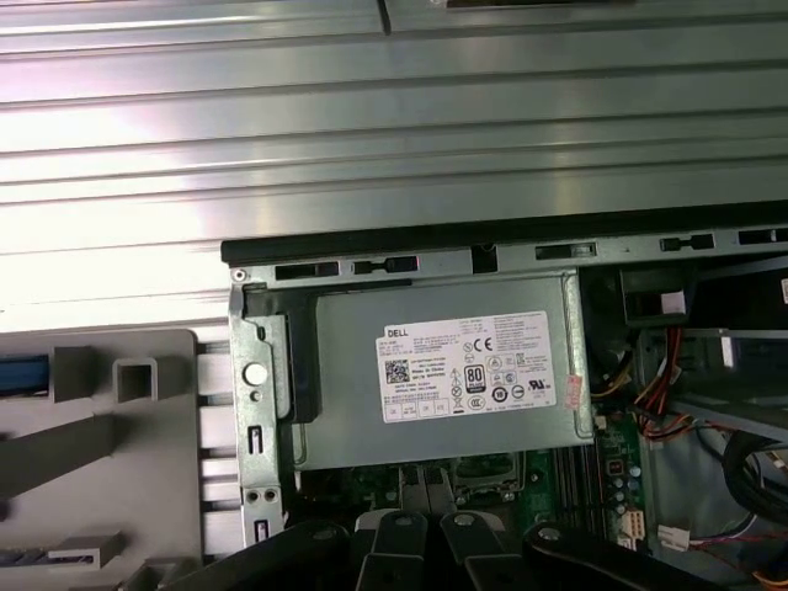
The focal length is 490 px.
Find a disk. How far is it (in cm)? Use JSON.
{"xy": [22, 373], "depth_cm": 30.5}
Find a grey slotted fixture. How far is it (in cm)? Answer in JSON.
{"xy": [149, 473], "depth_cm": 36.0}
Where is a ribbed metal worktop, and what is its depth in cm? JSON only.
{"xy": [371, 148], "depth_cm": 38.2}
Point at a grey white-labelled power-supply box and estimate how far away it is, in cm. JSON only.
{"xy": [443, 371], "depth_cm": 21.6}
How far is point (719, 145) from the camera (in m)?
0.39
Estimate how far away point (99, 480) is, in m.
0.36
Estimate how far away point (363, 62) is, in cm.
38.5
